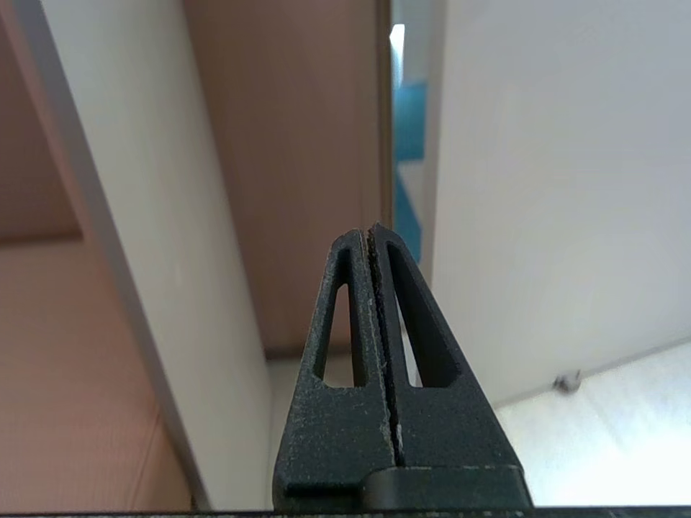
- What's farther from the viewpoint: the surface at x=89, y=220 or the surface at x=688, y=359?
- The surface at x=688, y=359, I'd say.
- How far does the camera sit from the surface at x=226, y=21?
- 71.3 centimeters, roughly.
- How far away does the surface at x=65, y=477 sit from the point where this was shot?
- Estimated at 41.8 centimeters.
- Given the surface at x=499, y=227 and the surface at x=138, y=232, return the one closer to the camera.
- The surface at x=138, y=232 is closer.
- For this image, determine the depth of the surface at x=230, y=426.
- I'd say 63.3 centimeters.
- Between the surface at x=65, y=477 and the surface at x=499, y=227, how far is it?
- Best guess: 61.6 centimeters.
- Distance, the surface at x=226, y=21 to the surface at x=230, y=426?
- Approximately 60.6 centimeters.
